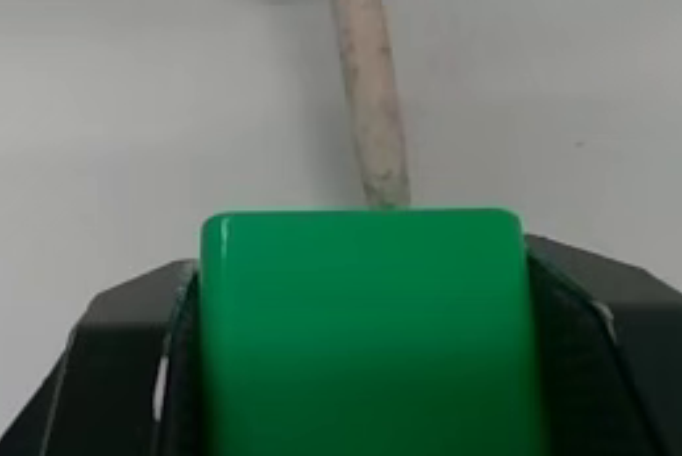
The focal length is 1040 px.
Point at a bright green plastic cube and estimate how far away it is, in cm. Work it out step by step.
Location: (375, 446)
Edge pixels: (205, 405), (537, 397)
Size in pixels = √((537 - 205)² + (405 - 397)²) = 332 px
Actual size ≈ 2.5 cm
Depth = focal length × actual size / size in pixels = 1040 × 2.5 / 332 = 7.8 cm
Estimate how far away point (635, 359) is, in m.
0.070
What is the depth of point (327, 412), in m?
0.079
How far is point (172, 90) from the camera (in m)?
0.122
